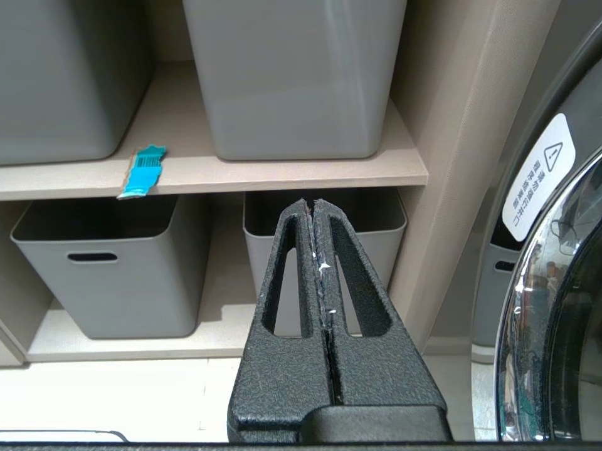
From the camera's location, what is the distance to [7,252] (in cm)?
72.2

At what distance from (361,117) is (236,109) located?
0.16m

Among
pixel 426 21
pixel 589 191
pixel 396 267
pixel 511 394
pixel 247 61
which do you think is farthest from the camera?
pixel 396 267

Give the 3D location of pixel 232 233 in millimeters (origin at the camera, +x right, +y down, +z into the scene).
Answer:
(-172, 21, 1007)

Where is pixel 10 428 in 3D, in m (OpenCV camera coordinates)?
(-0.540, 0.377, 0.713)

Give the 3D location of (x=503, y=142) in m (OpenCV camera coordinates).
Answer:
(0.218, -0.090, 0.450)

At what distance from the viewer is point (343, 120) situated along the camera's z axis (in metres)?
0.52

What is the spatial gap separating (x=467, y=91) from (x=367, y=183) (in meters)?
0.17

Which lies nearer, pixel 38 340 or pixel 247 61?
pixel 247 61

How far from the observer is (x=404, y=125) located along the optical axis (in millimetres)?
638

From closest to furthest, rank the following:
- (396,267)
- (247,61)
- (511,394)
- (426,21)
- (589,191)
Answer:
(589,191)
(511,394)
(247,61)
(426,21)
(396,267)

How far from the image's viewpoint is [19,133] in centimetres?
52.1

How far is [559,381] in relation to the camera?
0.32 meters

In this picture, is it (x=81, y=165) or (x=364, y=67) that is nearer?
(x=364, y=67)

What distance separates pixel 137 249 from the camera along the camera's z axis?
24.52 inches

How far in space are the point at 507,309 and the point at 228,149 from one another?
1.250 feet

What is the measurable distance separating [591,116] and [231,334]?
28.30 inches

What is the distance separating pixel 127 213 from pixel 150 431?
1.452 ft

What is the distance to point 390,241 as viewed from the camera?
0.65 m

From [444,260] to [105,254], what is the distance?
1.700 ft

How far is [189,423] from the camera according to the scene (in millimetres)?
733

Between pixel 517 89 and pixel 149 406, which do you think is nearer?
pixel 517 89

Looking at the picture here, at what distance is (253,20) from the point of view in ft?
1.41
